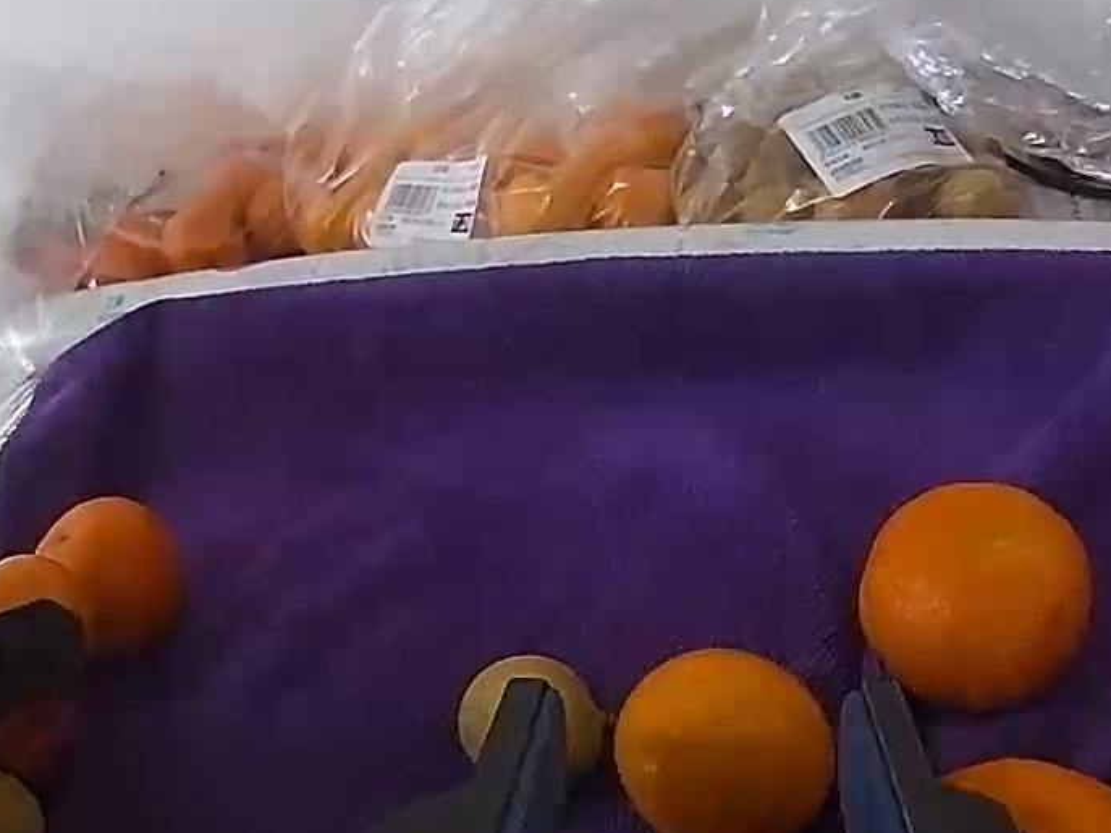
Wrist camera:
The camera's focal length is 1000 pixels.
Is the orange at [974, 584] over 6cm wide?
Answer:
no
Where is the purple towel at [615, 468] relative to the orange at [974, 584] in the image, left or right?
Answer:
left
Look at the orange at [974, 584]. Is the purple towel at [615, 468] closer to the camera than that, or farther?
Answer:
farther
